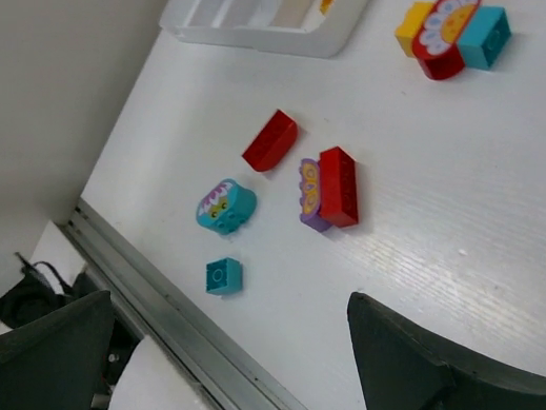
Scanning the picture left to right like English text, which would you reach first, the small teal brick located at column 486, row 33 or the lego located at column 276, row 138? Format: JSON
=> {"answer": "the lego"}
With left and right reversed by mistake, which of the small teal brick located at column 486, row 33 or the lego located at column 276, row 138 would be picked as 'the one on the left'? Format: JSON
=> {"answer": "the small teal brick"}
